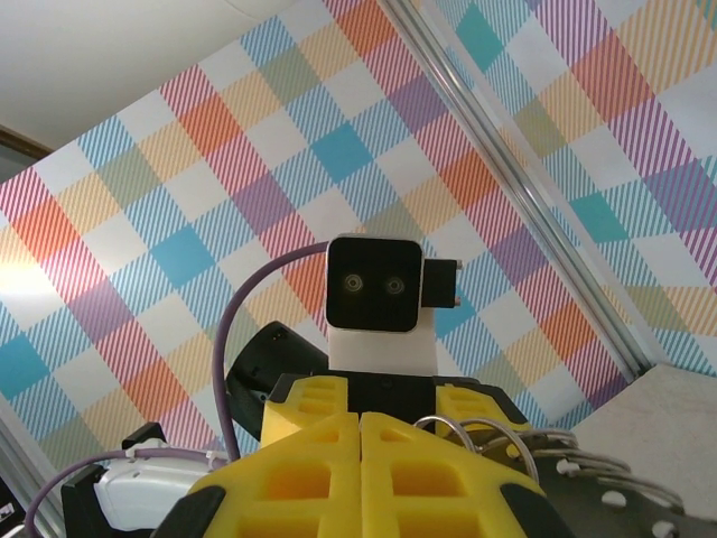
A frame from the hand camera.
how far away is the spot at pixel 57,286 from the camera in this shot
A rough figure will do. 782 mm
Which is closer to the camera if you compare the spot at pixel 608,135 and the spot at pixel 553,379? The spot at pixel 608,135
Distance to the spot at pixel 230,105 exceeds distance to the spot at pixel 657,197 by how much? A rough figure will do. 234 mm
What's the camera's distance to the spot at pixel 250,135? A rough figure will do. 813 mm
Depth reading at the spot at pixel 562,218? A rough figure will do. 799 mm
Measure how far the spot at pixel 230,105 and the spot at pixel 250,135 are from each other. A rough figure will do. 66 mm
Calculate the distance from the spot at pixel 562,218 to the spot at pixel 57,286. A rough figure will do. 921 mm
